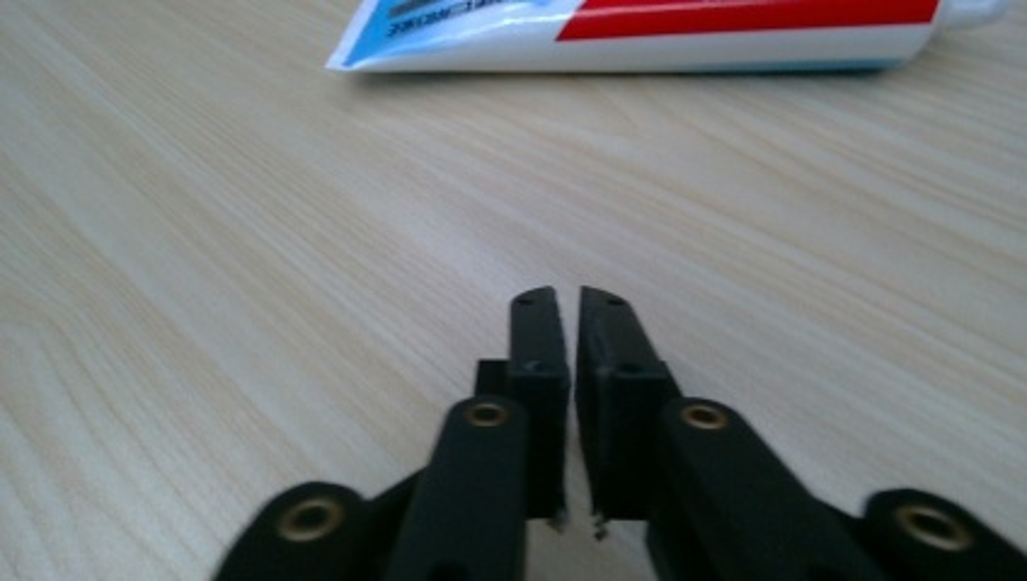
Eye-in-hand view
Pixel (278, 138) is 0 cm above the table.
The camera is 12 cm above the table.
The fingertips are 2 cm off the table.
